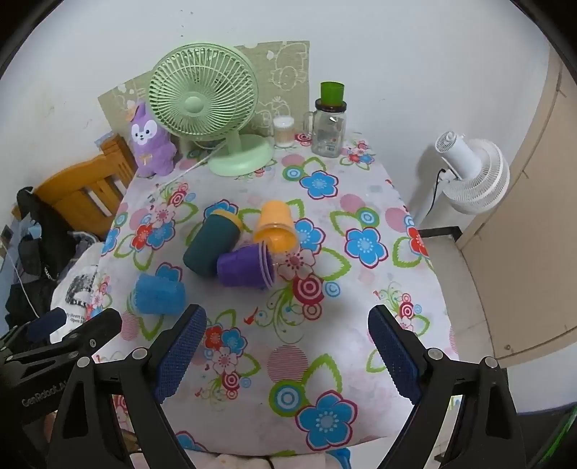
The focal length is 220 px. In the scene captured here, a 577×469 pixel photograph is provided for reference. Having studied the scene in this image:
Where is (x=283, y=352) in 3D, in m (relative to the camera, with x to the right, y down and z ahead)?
(-0.005, 0.151, 0.295)

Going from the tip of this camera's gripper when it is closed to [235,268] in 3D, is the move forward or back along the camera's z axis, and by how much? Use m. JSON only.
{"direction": "forward", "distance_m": 0.179}

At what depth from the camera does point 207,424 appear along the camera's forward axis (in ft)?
0.767

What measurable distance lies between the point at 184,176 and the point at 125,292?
32.8 centimetres

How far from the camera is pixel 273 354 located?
0.964ft

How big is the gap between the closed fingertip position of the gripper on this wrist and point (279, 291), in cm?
21.9

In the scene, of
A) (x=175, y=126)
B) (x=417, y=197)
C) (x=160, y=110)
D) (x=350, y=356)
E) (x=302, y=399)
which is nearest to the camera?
(x=302, y=399)

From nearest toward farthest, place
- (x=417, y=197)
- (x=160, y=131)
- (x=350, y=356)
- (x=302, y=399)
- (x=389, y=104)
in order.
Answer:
(x=302, y=399)
(x=350, y=356)
(x=160, y=131)
(x=389, y=104)
(x=417, y=197)

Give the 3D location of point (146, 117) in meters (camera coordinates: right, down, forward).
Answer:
(-0.368, -0.340, 0.420)

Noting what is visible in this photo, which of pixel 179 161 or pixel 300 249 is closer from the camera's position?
pixel 300 249

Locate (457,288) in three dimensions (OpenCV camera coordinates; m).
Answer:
(1.024, 0.248, 1.027)

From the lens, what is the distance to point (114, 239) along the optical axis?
423 mm

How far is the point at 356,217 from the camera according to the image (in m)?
0.416

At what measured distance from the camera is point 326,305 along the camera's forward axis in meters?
0.329

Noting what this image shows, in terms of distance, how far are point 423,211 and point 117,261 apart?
995 millimetres

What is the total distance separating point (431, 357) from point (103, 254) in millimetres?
605

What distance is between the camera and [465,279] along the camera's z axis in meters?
1.047

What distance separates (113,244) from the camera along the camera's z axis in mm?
416

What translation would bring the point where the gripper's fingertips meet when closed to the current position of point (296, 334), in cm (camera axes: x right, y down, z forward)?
(1.4, 9.1, 17.9)

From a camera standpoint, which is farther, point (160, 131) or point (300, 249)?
point (160, 131)

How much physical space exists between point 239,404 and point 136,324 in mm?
231

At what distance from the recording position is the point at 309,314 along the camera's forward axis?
1.058 feet

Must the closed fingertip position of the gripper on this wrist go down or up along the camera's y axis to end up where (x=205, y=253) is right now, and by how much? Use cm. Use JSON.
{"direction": "up", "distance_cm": 2.6}

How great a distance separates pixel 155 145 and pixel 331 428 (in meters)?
0.697

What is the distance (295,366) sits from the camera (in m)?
0.283

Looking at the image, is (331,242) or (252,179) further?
(252,179)

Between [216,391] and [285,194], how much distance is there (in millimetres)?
389
